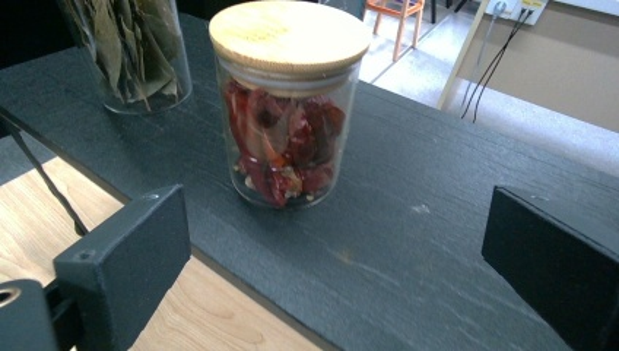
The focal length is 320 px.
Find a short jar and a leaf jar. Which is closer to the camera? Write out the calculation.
Short jar: at (288, 103), depth ≈ 12.6 cm
Leaf jar: at (135, 50), depth ≈ 19.1 cm
Depths: 12.6 < 19.1
Closer: short jar
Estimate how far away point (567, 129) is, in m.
1.697
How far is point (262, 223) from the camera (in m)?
0.162
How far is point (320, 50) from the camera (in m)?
0.119
